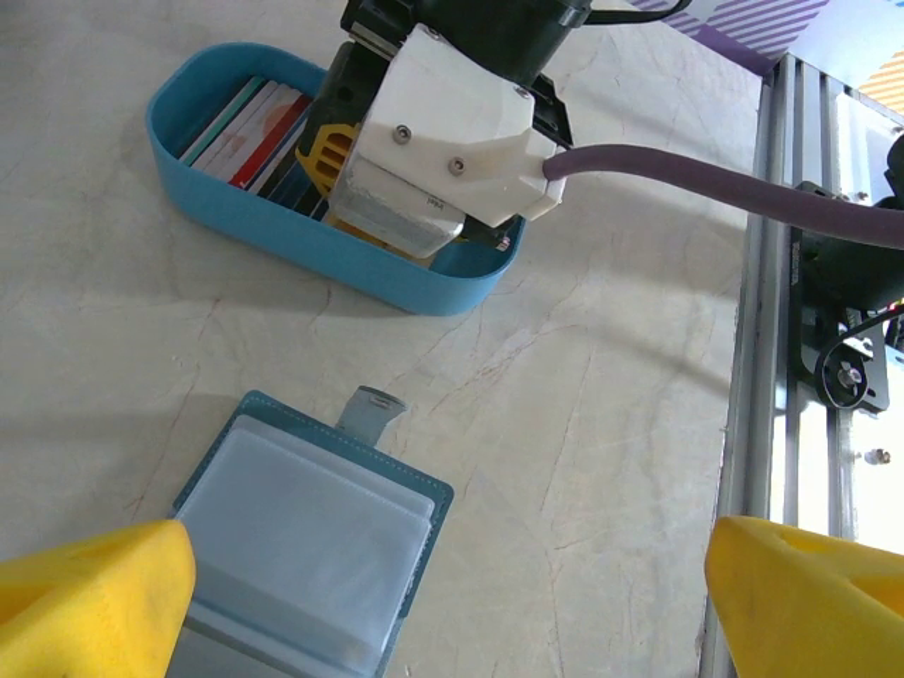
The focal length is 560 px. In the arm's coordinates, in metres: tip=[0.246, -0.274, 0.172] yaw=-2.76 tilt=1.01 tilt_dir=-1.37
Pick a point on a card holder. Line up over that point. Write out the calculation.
Card holder: at (304, 544)
Where the gripper would land: (343, 617)
Gap right in the picture ~ -0.017 m
Gap up in the picture ~ 0.026 m
Picture right, in the arm's axes = (cos(yaw), sin(yaw)) = (cos(-2.76), sin(-2.76)) = (-0.928, -0.372)
Picture up, in the arm's axes = (-sin(yaw), cos(yaw)) = (0.372, -0.928)
Move = gap right * picture right + gap up * picture up = -0.017 * (-0.928, -0.372) + 0.026 * (0.372, -0.928) = (0.025, -0.018) m
Target = tip + move = (0.246, -0.274) + (0.025, -0.018) = (0.271, -0.292) m
Length of the move = sqrt(0.025**2 + (-0.018)**2) = 0.031 m
Lined up to begin with (within 0.02 m)? 0.031 >= 0.02, so no
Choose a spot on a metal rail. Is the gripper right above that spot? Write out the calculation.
Metal rail: at (776, 353)
Where the gripper would land: (343, 617)
Gap right in the picture ~ 0.271 m
Gap up in the picture ~ 0.159 m
Picture right, in the arm's axes = (cos(yaw), sin(yaw)) = (cos(-2.76), sin(-2.76)) = (-0.928, -0.372)
Picture up, in the arm's axes = (-sin(yaw), cos(yaw)) = (0.372, -0.928)
Move = gap right * picture right + gap up * picture up = 0.271 * (-0.928, -0.372) + 0.159 * (0.372, -0.928) = (-0.192, -0.248) m
Target = tip + move = (0.246, -0.274) + (-0.192, -0.248) = (0.054, -0.522) m
Length of the move = sqrt((-0.192)**2 + (-0.248)**2) = 0.314 m
Lined up (within 0.02 m)? 0.314 >= 0.02, so no
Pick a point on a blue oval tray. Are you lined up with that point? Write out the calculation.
Blue oval tray: at (410, 283)
Where the gripper would land: (343, 617)
Gap right in the picture ~ 0.018 m
Gap up in the picture ~ 0.144 m
Picture right, in the arm's axes = (cos(yaw), sin(yaw)) = (cos(-2.76), sin(-2.76)) = (-0.928, -0.372)
Picture up, in the arm's axes = (-sin(yaw), cos(yaw)) = (0.372, -0.928)
Move = gap right * picture right + gap up * picture up = 0.018 * (-0.928, -0.372) + 0.144 * (0.372, -0.928) = (0.037, -0.140) m
Target = tip + move = (0.246, -0.274) + (0.037, -0.140) = (0.283, -0.414) m
Length of the move = sqrt(0.037**2 + (-0.140)**2) = 0.145 m
Lined up (within 0.02 m)? 0.145 >= 0.02, so no
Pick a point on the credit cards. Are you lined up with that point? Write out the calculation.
Credit cards: at (254, 127)
Where the gripper would land: (343, 617)
Gap right in the picture ~ -0.068 m
Gap up in the picture ~ 0.227 m
Picture right, in the arm's axes = (cos(yaw), sin(yaw)) = (cos(-2.76), sin(-2.76)) = (-0.928, -0.372)
Picture up, in the arm's axes = (-sin(yaw), cos(yaw)) = (0.372, -0.928)
Move = gap right * picture right + gap up * picture up = -0.068 * (-0.928, -0.372) + 0.227 * (0.372, -0.928) = (0.148, -0.185) m
Target = tip + move = (0.246, -0.274) + (0.148, -0.185) = (0.394, -0.459) m
Length of the move = sqrt(0.148**2 + (-0.185)**2) = 0.237 m
Lined up (within 0.02 m)? 0.237 >= 0.02, so no
